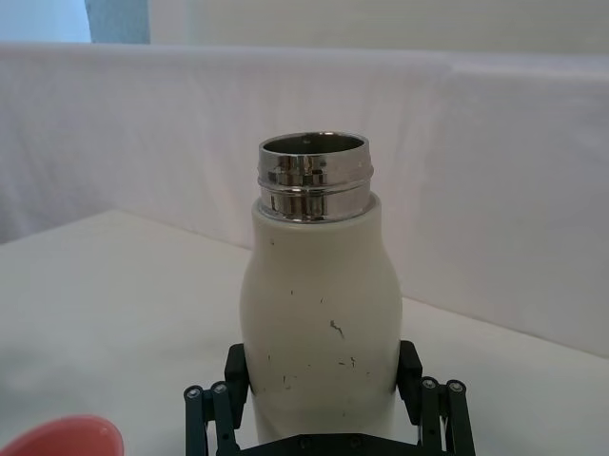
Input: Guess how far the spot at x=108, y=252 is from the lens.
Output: The spot at x=108, y=252 has a depth from the camera of 60.8 centimetres.
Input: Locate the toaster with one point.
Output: This photo doesn't show any toaster.
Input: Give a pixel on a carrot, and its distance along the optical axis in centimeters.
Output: I can't spot any carrot.
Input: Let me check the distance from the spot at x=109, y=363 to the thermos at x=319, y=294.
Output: Taking depth into account, the spot at x=109, y=363 and the thermos at x=319, y=294 are 34.2 centimetres apart.
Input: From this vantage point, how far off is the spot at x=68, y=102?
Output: The spot at x=68, y=102 is at a depth of 71.1 centimetres.
